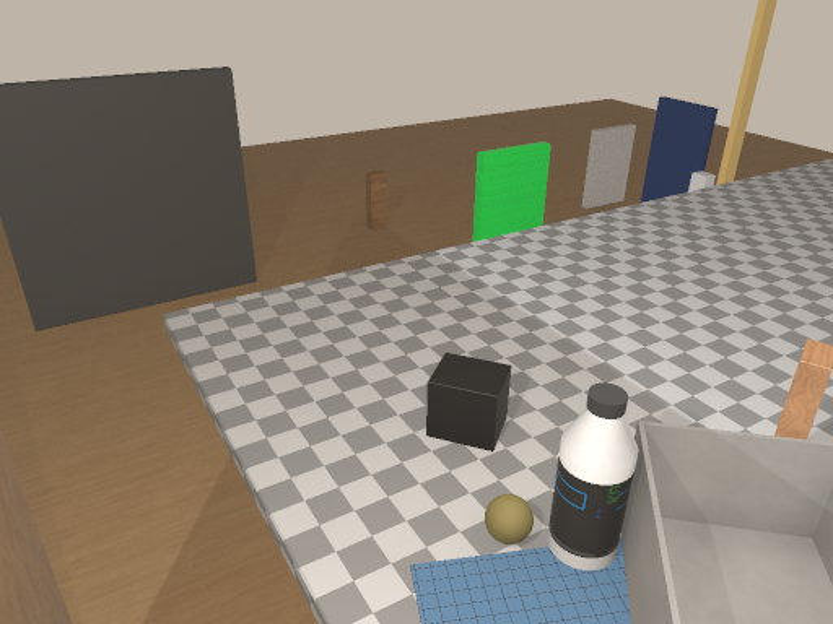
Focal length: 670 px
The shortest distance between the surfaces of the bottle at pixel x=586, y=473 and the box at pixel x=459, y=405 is 11.0 cm.
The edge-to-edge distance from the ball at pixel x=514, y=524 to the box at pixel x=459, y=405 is 9.5 cm.
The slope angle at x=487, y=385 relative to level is 2 deg.
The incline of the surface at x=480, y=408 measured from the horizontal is 90 deg.
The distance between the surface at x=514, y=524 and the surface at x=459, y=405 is 15.3 cm.
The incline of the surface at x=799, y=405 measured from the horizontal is 90 deg.
